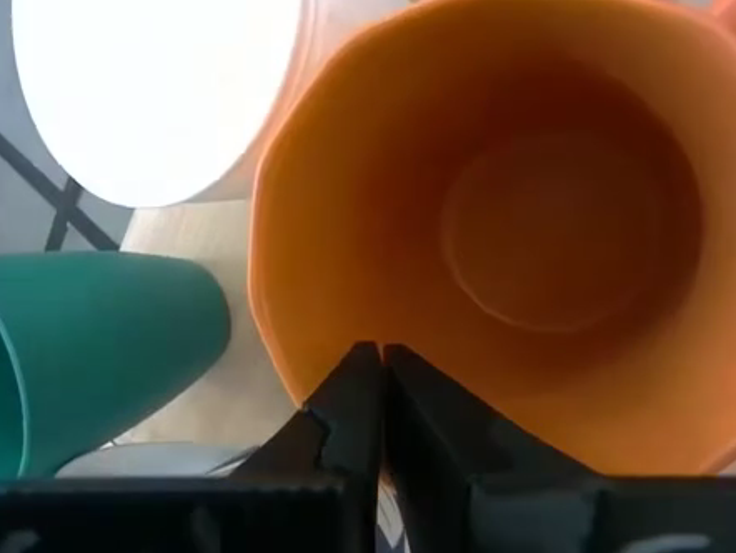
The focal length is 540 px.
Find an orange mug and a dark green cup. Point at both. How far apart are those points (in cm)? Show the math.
Orange mug: pixel (547, 210), depth ~ 14.4 cm
Dark green cup: pixel (44, 347), depth ~ 14.9 cm
Gap across the image ~ 14.2 cm
Depth gap = 14.9 - 14.4 = 0.5 cm
Total distance = sqrt(gap across the image**2 + depth gap**2) = sqrt(14.2**2 + 0.5**2) = 14.2 cm
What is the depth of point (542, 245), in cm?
14.6
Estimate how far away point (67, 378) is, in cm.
15.3
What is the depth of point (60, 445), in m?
0.153
